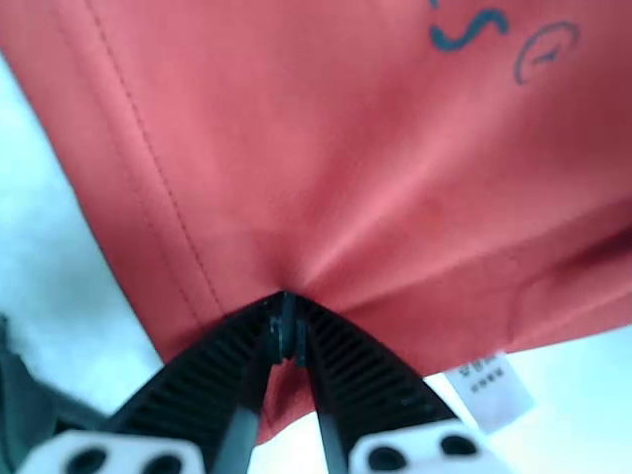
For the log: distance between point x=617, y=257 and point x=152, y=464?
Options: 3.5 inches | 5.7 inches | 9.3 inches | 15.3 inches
5.7 inches
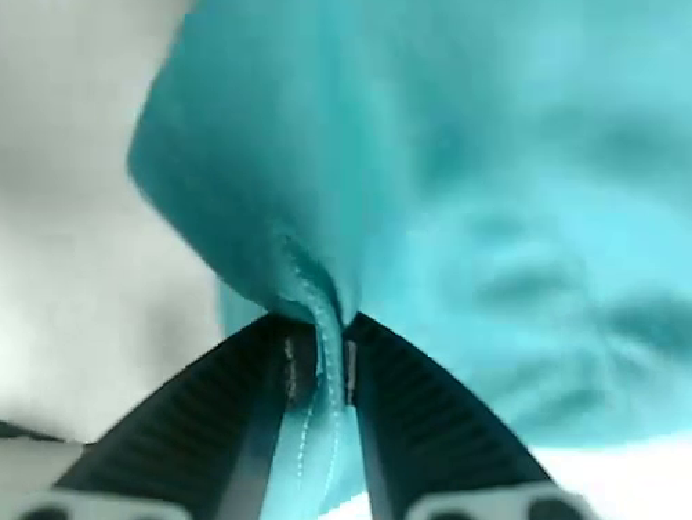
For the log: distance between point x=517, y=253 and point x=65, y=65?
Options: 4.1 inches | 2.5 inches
4.1 inches
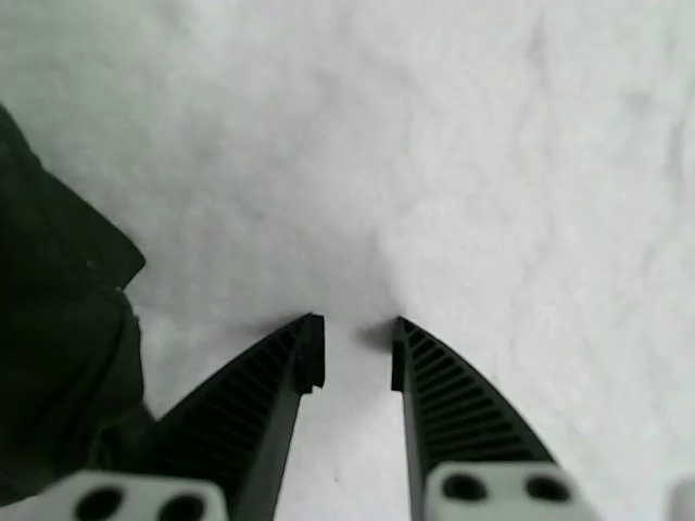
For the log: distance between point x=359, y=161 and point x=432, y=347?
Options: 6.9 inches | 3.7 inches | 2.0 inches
2.0 inches
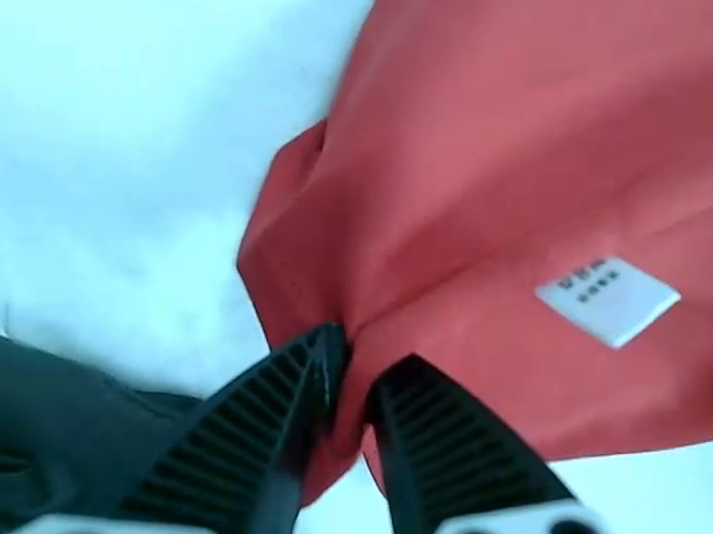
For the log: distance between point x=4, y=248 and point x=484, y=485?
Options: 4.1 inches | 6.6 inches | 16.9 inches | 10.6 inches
6.6 inches
